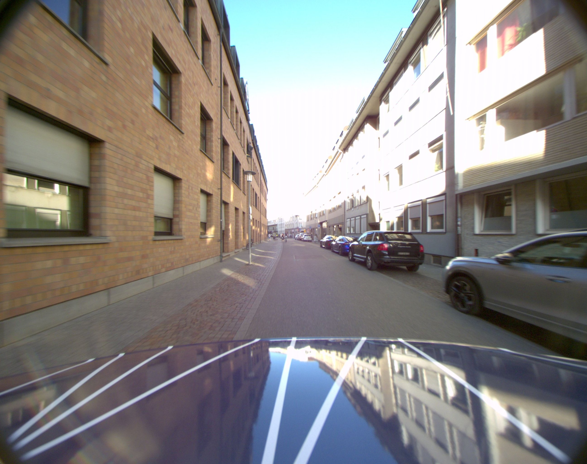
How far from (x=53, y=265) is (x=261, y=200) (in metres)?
30.6

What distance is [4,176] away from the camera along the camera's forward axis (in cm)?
308

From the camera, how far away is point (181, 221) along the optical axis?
7.34m

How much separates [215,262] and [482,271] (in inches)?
401

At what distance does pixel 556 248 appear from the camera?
9.06 feet

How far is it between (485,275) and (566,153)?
4.54m

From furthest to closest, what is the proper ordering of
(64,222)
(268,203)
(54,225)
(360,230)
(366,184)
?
(268,203) > (360,230) > (366,184) > (64,222) > (54,225)

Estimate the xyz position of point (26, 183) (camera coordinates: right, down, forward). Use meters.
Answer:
(-4.33, -0.82, 3.32)

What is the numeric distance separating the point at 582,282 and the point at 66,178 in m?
8.06

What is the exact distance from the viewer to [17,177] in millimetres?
3231

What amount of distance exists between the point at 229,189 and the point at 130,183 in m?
8.46

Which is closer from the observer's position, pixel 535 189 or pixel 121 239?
pixel 121 239

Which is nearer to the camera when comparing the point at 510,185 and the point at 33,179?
the point at 33,179

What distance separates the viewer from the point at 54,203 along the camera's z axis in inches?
155

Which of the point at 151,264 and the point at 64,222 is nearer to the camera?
the point at 64,222

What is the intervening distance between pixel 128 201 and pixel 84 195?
0.79m

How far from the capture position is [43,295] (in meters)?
3.30

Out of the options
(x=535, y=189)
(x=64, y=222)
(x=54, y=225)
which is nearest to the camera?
(x=54, y=225)

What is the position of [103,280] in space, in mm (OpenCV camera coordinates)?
(-4004, 970, 4327)

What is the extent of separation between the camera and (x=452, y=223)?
28.0 feet

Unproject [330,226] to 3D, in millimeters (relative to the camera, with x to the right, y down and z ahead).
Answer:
(5989, -1350, 34751)

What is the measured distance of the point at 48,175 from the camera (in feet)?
11.9

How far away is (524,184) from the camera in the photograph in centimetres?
575
